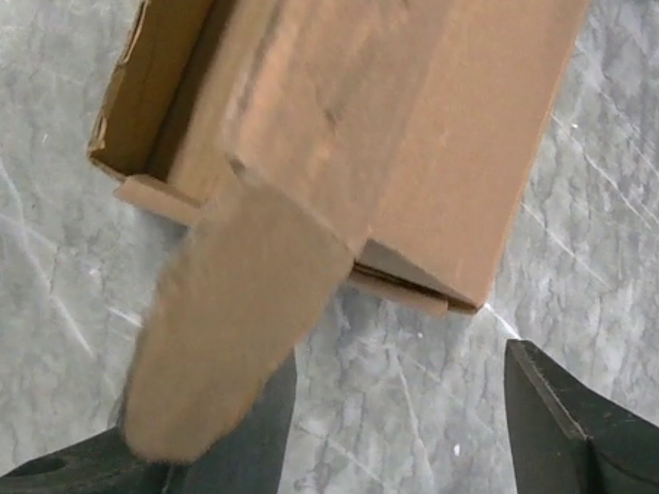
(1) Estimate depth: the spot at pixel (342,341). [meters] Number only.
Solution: 0.221
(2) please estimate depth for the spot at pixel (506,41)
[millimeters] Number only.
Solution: 174
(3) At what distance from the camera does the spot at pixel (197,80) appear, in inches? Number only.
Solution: 8.1
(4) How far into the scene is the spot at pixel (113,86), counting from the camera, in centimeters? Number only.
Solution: 16.8
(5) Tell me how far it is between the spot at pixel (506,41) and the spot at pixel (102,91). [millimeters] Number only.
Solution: 119
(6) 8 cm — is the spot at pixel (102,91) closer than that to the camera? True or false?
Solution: false
